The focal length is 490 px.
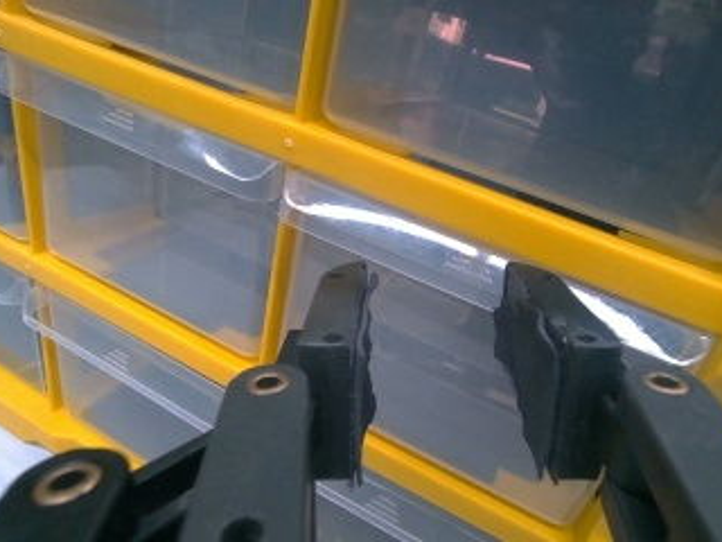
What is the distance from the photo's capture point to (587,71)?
10.6 cm

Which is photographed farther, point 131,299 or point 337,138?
point 131,299

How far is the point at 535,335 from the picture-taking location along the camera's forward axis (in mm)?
84

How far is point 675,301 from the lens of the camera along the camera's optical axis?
0.108 m

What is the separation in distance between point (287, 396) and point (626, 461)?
0.050 m

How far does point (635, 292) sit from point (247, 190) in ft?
0.354

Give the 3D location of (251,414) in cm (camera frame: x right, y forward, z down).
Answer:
(-1.4, 6.6, 1.9)

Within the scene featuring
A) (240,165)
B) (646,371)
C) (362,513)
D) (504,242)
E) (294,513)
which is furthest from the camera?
(362,513)

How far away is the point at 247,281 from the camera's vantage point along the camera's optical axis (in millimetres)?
174

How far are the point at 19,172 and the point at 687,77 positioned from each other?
9.22 inches

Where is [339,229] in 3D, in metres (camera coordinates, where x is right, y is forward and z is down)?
(-0.006, 0.134, -0.011)

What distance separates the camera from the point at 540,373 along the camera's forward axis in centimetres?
8.3

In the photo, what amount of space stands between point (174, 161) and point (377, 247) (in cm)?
7.1

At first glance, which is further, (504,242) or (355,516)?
(355,516)

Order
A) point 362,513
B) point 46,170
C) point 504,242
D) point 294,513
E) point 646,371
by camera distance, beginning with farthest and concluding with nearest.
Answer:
point 46,170
point 362,513
point 504,242
point 646,371
point 294,513

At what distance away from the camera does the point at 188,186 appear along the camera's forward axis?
0.169m

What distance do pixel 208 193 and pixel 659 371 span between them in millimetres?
141

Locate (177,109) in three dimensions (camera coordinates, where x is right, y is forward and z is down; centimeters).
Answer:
(-5.6, 15.4, -4.9)

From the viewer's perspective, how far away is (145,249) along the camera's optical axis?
0.193m

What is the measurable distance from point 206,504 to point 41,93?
175 mm

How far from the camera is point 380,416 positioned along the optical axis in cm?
16.6

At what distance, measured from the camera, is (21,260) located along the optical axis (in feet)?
0.733

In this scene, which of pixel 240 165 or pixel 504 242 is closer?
pixel 504 242
